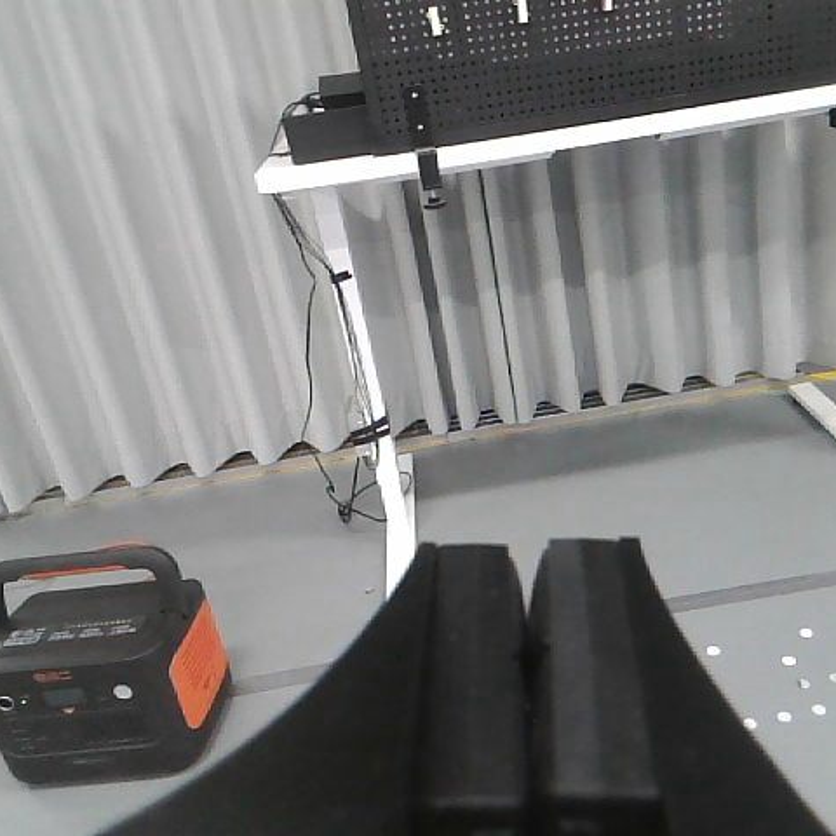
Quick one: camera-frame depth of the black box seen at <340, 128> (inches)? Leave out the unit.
51.7
